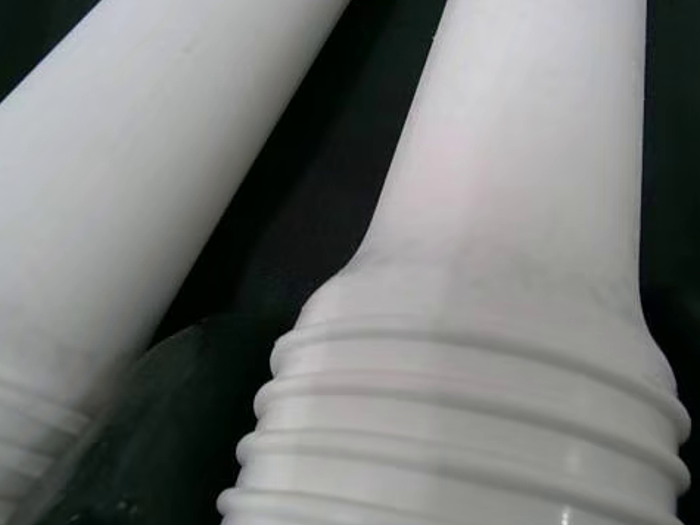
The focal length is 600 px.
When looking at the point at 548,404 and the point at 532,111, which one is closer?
the point at 548,404

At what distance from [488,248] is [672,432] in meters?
0.026

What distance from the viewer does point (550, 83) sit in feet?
0.254

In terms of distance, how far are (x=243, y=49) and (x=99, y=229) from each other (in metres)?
0.040

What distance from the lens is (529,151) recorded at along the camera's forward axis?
0.234 ft

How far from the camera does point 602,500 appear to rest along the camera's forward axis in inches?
2.00

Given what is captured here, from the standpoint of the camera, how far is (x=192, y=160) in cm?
9.1

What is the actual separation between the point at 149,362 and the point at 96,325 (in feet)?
0.047

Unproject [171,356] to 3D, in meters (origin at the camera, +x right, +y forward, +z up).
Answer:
(-0.020, 0.068, -0.010)

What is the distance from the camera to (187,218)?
0.294ft

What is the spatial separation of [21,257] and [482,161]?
0.187ft

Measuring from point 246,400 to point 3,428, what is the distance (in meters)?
0.026

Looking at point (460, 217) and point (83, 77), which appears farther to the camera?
point (83, 77)

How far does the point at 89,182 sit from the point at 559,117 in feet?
0.205

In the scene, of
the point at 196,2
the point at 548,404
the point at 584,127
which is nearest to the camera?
the point at 548,404

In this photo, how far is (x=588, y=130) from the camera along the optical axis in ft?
0.243

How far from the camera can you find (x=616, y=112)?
7.8 cm

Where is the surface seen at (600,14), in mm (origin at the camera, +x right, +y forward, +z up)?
(37, 86, 37)

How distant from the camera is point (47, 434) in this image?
0.070 metres

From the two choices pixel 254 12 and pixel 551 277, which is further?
pixel 254 12

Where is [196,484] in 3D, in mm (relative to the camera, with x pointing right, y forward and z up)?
(-15, 62, -23)

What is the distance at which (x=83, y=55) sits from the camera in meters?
0.093

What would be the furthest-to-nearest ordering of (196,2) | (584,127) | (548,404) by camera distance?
(196,2) → (584,127) → (548,404)
